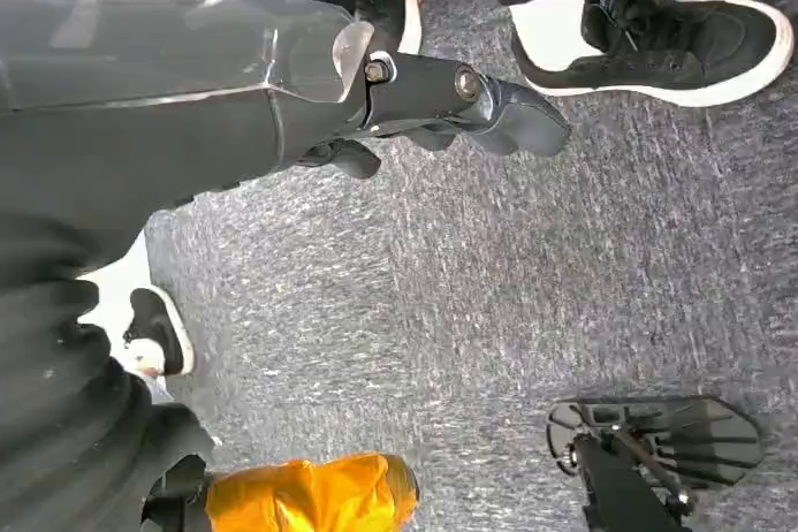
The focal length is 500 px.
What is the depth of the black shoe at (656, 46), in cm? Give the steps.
Actual span ~ 26.3 cm
Edge pixels: (513, 34), (788, 57)
Span in pixels = sqrt((788 - 513)**2 + (57 - 34)**2) = 276 px
Distance from the camera = focal length * actual span / span in pixels = 500 * 26.3 / 276 = 47.6 cm
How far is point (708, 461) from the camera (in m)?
0.522
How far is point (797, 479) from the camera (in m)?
0.493
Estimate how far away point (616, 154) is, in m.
0.581
